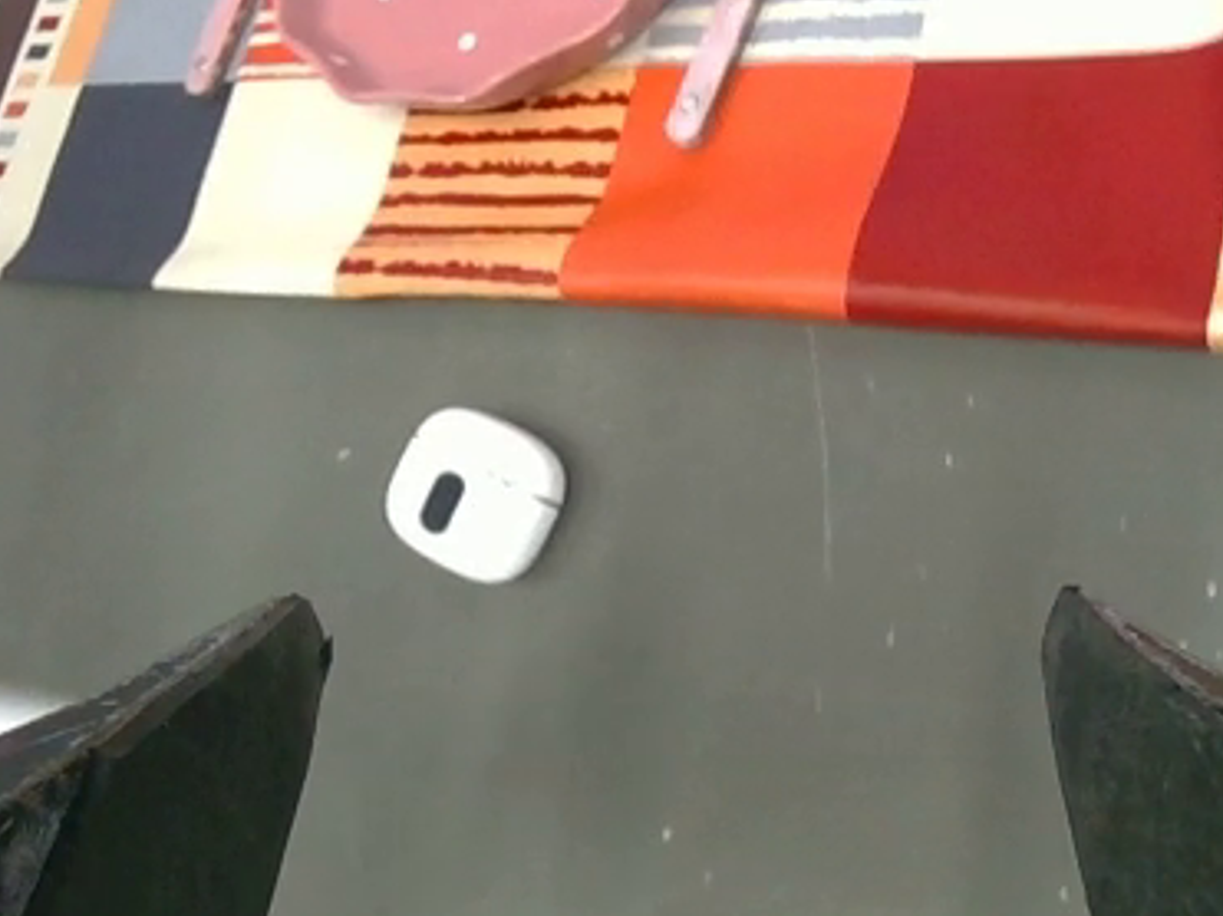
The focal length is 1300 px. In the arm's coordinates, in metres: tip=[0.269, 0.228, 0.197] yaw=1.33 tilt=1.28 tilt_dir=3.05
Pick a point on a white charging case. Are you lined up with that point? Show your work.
White charging case: pixel (476, 486)
Going straight down, the gripper lands at: (1028, 791)
Gap right in the image ~ -0.143 m
Gap up in the image ~ 0.087 m
Image right, in the arm's axes = (cos(yaw), sin(yaw)) = (cos(1.33), sin(1.33)) = (0.238, 0.971)
Image up, in the arm's axes = (-sin(yaw), cos(yaw)) = (-0.971, 0.238)
Move = gap right * image right + gap up * image up = -0.143 * (0.238, 0.971) + 0.087 * (-0.971, 0.238) = (-0.119, -0.118) m
Goal = tip + move = (0.269, 0.228) + (-0.119, -0.118) = (0.150, 0.110) m
Length of the move = sqrt((-0.119)**2 + (-0.118)**2) = 0.168 m
Lined up (within 0.02 m)? 0.168 >= 0.02, so no
